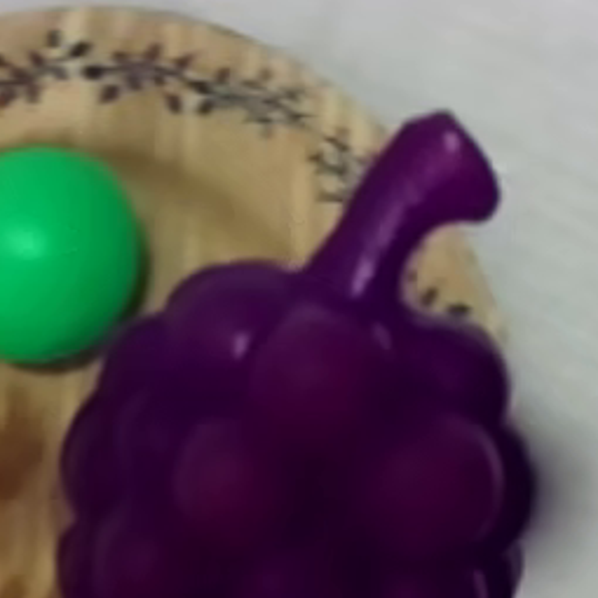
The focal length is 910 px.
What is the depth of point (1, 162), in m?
0.27
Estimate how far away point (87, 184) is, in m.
0.27
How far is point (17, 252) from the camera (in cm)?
26.1
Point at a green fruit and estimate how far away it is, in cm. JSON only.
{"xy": [36, 252], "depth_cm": 26.2}
